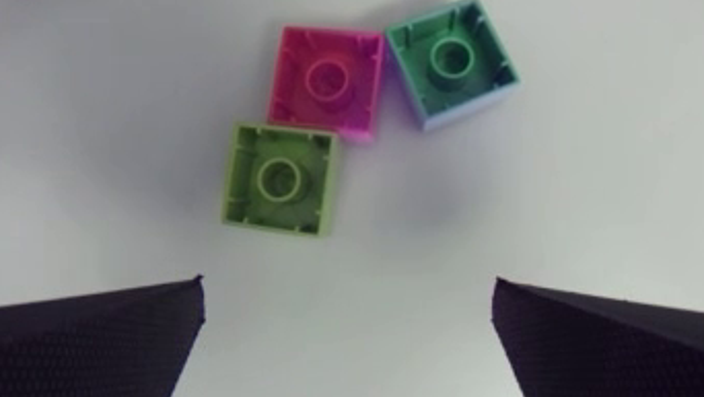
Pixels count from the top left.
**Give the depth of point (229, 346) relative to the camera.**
Roughly 16.0 centimetres

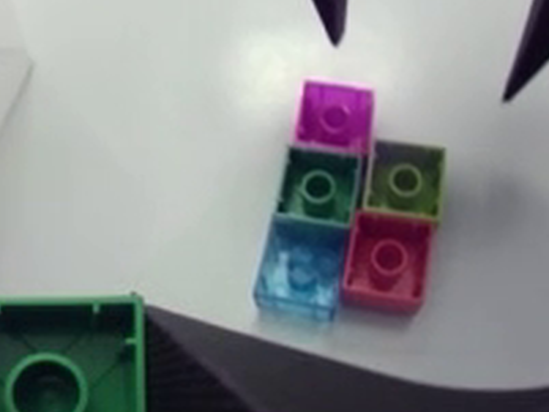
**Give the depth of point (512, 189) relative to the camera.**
Roughly 26.2 centimetres

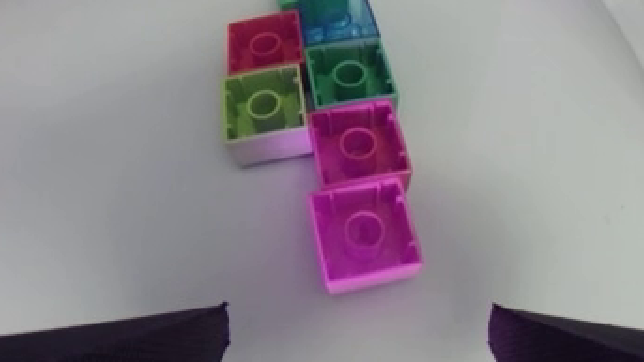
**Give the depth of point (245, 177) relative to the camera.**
Roughly 17.2 centimetres

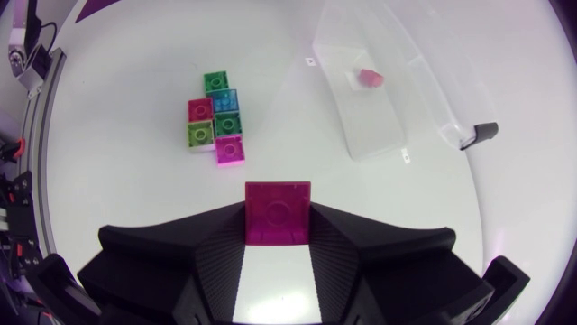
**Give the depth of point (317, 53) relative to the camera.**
Roughly 33.3 centimetres

